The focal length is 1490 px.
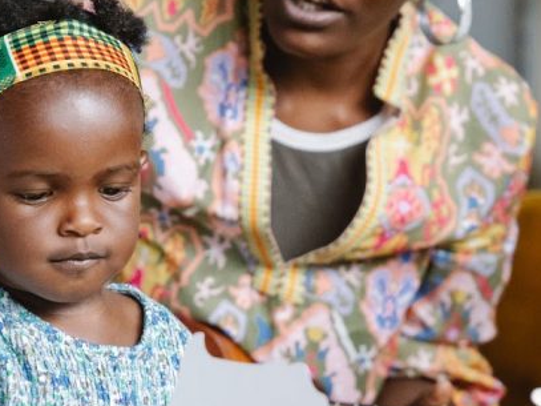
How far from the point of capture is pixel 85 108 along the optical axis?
3.43 feet

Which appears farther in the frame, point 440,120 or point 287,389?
point 440,120

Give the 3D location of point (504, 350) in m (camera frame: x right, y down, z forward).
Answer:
(0.36, 0.23, 2.32)

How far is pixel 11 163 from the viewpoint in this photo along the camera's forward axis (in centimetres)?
105

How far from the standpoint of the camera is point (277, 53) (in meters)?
1.68

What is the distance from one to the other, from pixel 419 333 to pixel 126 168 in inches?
27.8

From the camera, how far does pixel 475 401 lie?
5.61 feet

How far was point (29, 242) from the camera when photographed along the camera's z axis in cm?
106

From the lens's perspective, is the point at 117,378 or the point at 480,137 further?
the point at 480,137

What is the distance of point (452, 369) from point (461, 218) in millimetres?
169

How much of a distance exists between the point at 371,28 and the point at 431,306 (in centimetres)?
34

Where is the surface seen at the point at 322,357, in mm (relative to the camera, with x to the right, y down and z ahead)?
(56, 166, 1614)

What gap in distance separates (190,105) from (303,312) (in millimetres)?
257

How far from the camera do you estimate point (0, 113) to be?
1.05 metres

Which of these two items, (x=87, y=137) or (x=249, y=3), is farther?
(x=249, y=3)

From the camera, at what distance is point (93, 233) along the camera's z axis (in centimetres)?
106

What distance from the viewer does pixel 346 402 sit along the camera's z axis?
1553 mm

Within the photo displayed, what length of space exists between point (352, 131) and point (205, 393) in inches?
26.6

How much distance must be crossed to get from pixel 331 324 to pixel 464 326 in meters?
0.18

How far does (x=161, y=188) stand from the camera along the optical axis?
1584 mm

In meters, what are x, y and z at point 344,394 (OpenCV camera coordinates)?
(0.08, 0.21, 1.63)
